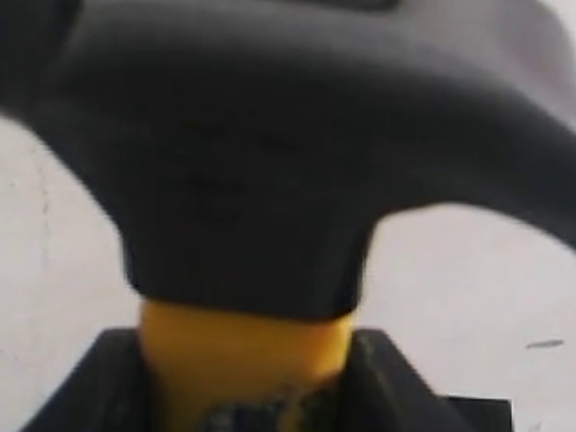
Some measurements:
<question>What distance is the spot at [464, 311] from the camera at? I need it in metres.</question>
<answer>0.265</answer>
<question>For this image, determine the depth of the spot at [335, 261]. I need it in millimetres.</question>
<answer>91</answer>
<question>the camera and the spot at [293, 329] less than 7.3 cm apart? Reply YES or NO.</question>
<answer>NO</answer>
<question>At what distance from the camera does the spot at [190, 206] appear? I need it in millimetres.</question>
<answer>86</answer>
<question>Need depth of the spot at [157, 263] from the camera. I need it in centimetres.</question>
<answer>9.1</answer>
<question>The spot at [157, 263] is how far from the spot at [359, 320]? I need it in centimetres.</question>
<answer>16.5</answer>
